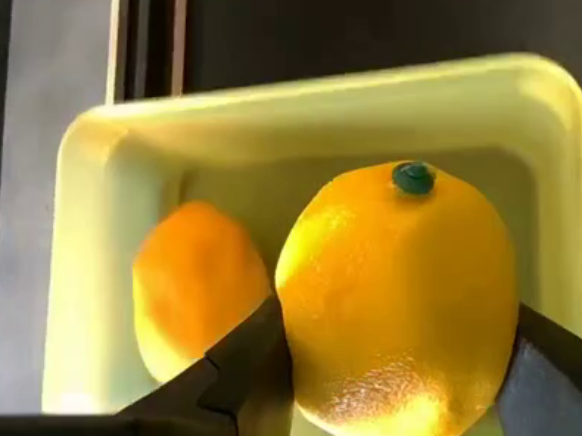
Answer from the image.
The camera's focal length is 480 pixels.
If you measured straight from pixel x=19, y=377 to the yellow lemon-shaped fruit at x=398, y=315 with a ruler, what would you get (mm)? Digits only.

1532

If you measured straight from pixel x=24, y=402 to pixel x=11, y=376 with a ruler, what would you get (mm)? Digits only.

84

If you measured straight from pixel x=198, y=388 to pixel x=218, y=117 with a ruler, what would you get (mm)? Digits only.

132

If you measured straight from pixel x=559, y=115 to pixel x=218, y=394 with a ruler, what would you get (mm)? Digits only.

122

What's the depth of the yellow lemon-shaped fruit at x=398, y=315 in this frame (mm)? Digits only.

76

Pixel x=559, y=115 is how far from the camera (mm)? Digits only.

131

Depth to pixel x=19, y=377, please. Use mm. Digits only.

1351

